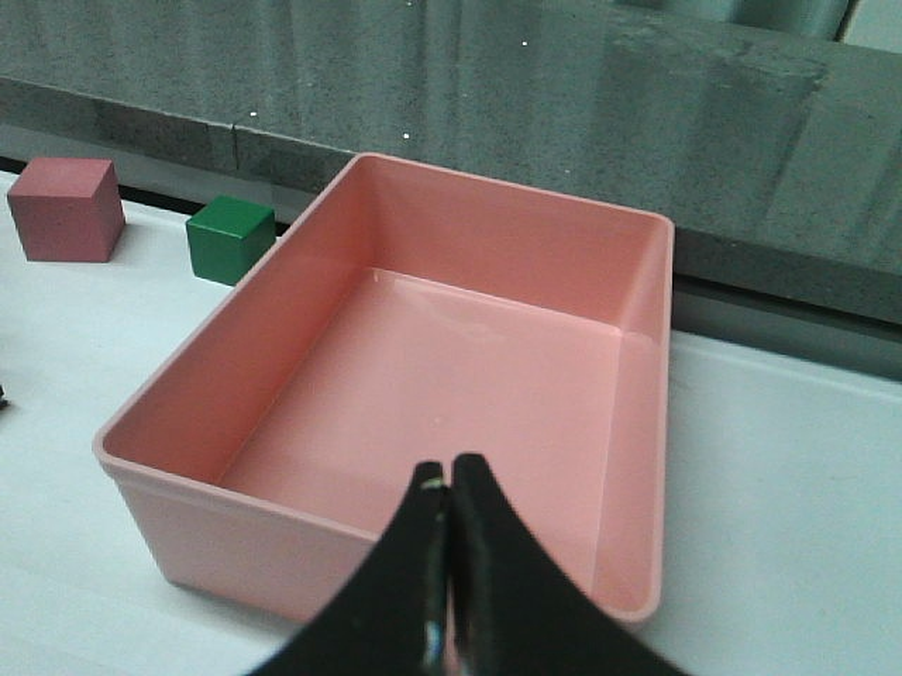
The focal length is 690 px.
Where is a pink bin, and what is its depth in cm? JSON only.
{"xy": [440, 313], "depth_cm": 54.5}
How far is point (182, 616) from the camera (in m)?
0.343
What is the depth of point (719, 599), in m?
0.382
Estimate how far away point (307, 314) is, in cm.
47.6
